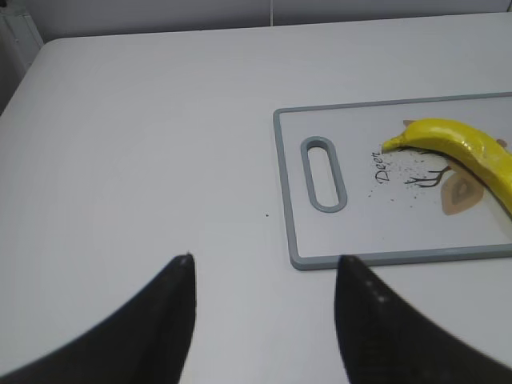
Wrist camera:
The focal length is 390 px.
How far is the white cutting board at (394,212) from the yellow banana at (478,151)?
11.4 cm.

